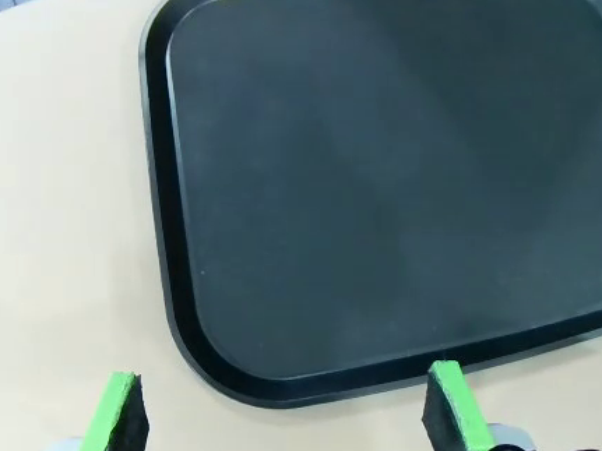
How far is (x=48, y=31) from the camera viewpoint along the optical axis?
30.1 centimetres

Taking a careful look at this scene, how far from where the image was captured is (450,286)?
27.0 cm

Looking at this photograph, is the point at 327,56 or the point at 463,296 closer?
the point at 463,296

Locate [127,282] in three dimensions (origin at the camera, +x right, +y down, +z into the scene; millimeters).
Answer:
(-96, 31, 268)

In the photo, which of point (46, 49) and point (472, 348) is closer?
point (472, 348)

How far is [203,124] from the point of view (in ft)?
0.936

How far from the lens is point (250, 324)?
0.863 ft

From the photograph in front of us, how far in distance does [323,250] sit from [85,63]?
0.193m

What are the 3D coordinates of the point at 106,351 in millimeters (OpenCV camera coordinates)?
(-107, 69, 260)

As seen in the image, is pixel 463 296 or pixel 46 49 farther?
pixel 46 49

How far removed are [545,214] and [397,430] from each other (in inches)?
6.02

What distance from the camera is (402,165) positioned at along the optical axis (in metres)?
0.283

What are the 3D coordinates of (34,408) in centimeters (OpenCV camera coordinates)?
(-15.4, 10.5, 25.1)

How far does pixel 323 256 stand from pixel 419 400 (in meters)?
0.095

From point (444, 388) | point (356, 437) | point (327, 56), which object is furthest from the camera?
point (327, 56)

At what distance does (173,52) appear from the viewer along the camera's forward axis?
0.295 m

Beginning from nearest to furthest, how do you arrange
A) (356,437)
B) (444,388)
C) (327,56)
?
(444,388) < (356,437) < (327,56)

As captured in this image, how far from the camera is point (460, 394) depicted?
11.4 centimetres

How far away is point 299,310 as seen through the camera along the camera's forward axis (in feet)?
0.871

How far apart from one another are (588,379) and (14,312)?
0.347 meters

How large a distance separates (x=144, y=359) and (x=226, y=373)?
4.8 centimetres

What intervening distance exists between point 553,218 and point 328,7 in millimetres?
191

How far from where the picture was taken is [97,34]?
30.1cm
